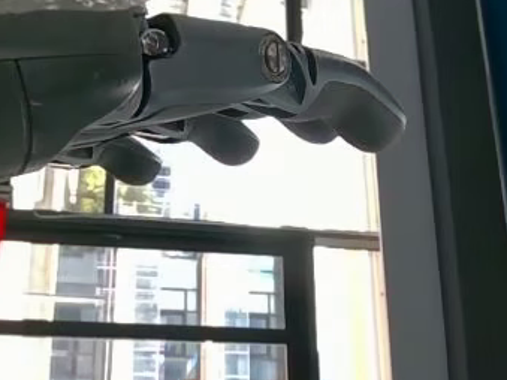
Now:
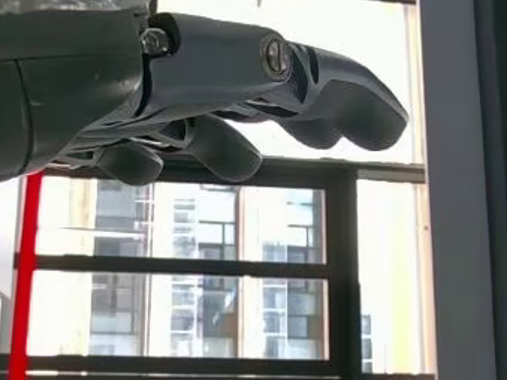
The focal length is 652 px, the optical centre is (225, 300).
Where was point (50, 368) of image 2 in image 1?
out of view
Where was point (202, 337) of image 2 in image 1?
out of view
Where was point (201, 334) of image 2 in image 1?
out of view
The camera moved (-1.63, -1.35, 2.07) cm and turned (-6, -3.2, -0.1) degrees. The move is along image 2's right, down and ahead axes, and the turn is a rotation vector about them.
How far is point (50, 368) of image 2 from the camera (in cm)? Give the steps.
In image 1: out of view, so can't triangulate
Estimated depth ≈ 327.5 cm
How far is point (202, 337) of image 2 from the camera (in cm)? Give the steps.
In image 1: out of view, so can't triangulate
Estimated depth ≈ 331.0 cm
